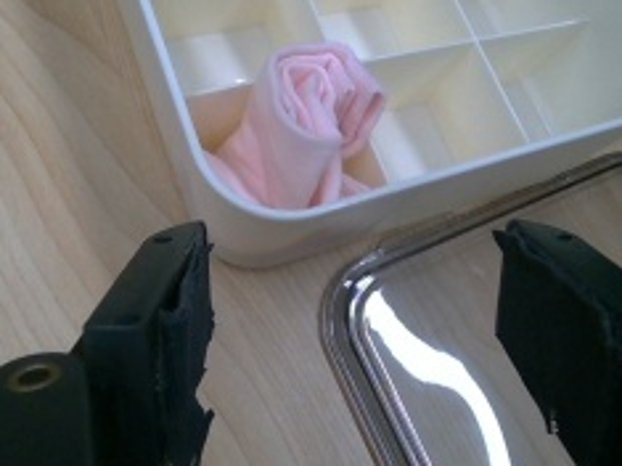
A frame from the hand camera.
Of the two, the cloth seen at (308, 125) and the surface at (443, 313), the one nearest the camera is the cloth seen at (308, 125).
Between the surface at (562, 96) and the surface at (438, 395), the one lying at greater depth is the surface at (562, 96).
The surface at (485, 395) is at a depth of 23.8 centimeters.
